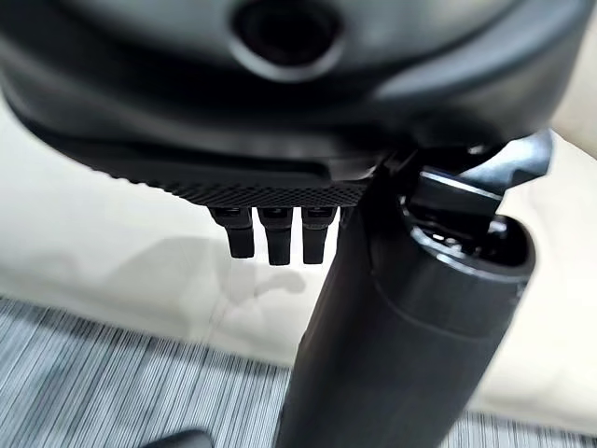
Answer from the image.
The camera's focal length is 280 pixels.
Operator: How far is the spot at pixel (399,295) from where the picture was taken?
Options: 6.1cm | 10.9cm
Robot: 6.1cm
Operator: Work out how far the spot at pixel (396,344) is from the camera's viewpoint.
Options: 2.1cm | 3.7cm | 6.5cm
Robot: 6.5cm
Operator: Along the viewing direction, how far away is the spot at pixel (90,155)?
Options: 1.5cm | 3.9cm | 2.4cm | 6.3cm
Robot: 6.3cm
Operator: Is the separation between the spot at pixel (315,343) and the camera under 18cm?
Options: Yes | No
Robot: Yes
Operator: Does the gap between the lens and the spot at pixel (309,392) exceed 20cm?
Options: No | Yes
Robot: No
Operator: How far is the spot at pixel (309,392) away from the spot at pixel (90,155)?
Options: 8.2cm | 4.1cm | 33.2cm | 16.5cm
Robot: 8.2cm
